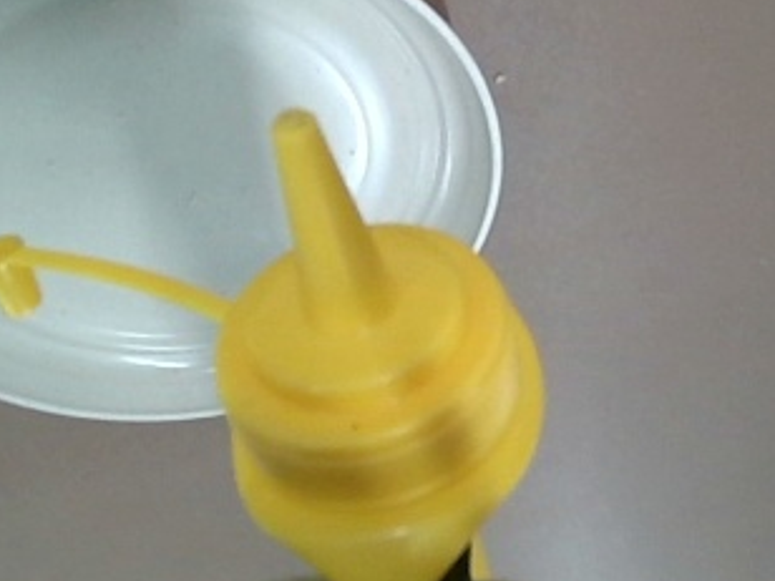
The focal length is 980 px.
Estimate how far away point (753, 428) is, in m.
0.519
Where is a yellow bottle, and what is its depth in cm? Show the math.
Location: (381, 363)
Opposite edges: (247, 503), (465, 246)
Span in the image = √((465 − 247)² + (503 − 246)²) = 337 px
Physical span ≈ 4.5 cm
Distance = focal length × physical span ÷ span in the image = 980 × 4.5 ÷ 337 = 13.1 cm
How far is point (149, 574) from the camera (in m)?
0.467
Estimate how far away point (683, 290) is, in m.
0.428
